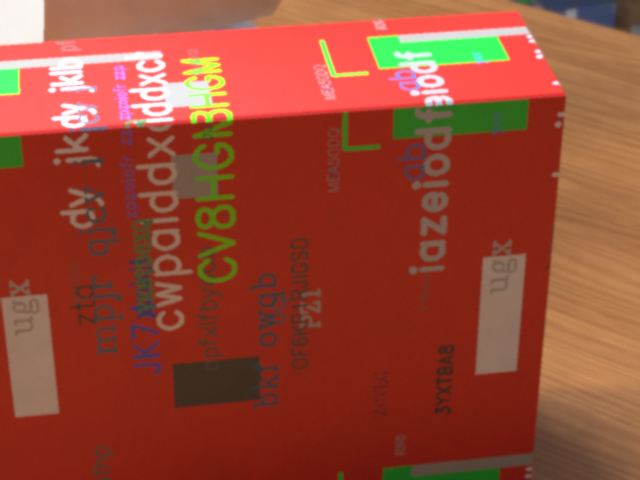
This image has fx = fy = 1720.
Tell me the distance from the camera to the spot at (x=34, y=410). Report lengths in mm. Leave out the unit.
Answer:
540
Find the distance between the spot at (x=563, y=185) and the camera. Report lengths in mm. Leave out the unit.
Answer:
759
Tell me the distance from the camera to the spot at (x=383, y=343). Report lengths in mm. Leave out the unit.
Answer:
547
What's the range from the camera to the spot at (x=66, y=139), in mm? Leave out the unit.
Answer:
490
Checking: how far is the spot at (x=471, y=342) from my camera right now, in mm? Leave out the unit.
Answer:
552
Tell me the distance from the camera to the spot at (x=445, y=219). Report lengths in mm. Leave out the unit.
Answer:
525
